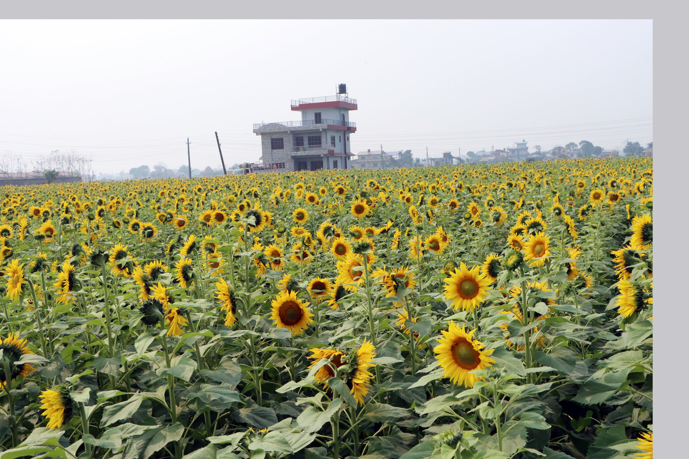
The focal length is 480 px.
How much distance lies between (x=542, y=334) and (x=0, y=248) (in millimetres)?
4925

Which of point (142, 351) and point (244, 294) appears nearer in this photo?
point (142, 351)

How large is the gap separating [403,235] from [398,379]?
13.7 ft

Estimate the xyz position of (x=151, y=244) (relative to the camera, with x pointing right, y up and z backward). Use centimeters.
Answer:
(-320, -25, -800)

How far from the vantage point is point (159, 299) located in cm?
283

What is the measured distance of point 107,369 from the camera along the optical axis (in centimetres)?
277

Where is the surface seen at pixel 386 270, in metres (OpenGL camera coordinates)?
(0.42, -0.41, -4.84)

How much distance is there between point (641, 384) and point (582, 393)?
0.59m

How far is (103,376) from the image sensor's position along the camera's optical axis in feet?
10.9

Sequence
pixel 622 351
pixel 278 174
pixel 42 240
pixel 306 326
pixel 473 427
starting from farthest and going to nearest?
pixel 278 174
pixel 42 240
pixel 306 326
pixel 622 351
pixel 473 427

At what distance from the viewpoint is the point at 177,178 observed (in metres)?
34.4

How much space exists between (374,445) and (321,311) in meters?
1.52

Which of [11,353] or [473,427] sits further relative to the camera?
[11,353]

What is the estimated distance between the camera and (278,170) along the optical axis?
50.4 metres

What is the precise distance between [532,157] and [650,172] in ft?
77.6

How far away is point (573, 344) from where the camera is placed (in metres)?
3.10

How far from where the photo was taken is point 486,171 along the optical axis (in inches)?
721

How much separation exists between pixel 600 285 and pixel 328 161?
56.0m

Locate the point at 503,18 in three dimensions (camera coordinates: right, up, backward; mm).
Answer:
(699, 931, -2123)

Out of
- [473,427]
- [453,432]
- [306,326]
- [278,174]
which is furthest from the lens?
[278,174]

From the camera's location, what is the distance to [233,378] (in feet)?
8.50

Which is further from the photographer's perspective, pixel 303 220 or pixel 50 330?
pixel 303 220

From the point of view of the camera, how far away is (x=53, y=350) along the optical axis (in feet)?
11.2
